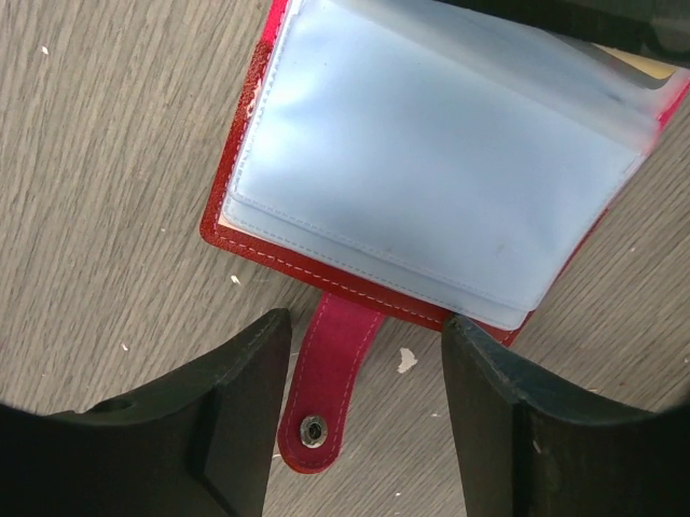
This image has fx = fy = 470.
Depth to the surface at x=345, y=78, please. Reply in plain English. -> It's 11.1 cm away.
Quick one: depth of the surface at x=240, y=155? Reply in plain English. -> It's roughly 12.1 cm from the lens.
How far is it from the surface at x=345, y=78 over to the surface at x=212, y=208? Reply in plain English. -> Approximately 5.0 cm.
Please report the distance between the lens and the surface at x=187, y=491. Reply in plain English. -> It's about 6.8 cm away.
For this image, is the surface at x=212, y=208 less than 8.2 cm away from the camera? -> no
What's the distance to the surface at x=481, y=248 from the camera position? Reply in plain English. -> Looks like 12.7 cm.
distance camera the surface at x=238, y=81
Reply in plain English. -> Estimated at 12.4 cm.
Would you say the surface at x=526, y=42 sits under 25 cm away from the camera? -> yes
